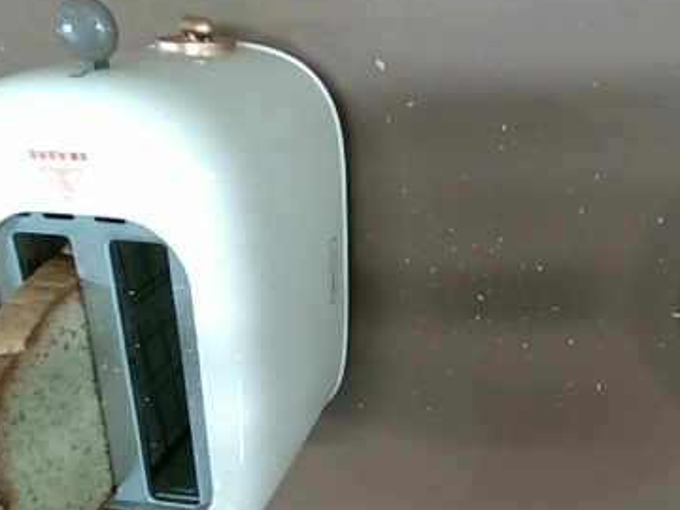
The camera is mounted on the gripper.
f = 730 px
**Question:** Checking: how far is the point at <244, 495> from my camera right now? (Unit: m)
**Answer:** 0.336 meters

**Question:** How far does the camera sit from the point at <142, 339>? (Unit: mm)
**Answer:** 335 millimeters

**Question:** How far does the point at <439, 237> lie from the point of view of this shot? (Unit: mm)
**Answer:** 436 millimeters

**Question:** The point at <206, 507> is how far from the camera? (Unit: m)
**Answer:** 0.339 meters

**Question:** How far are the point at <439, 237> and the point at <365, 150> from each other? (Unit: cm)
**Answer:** 6.6 centimeters

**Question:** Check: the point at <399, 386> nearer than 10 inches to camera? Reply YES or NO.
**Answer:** NO

